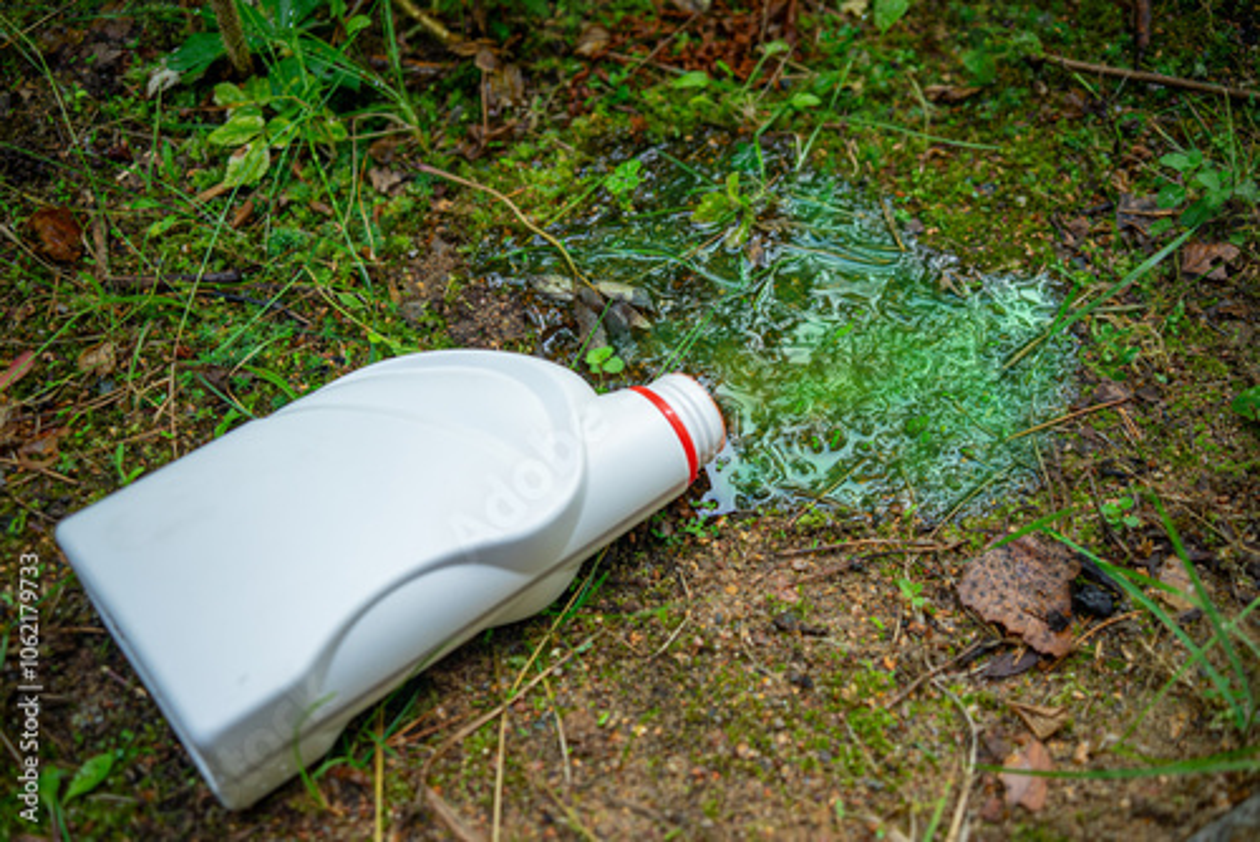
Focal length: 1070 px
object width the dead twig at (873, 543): 3 mm
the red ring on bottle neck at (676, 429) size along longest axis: 35 mm
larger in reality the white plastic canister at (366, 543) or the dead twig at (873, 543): the white plastic canister
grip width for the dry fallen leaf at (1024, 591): 40 mm
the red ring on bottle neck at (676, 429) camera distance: 362 mm
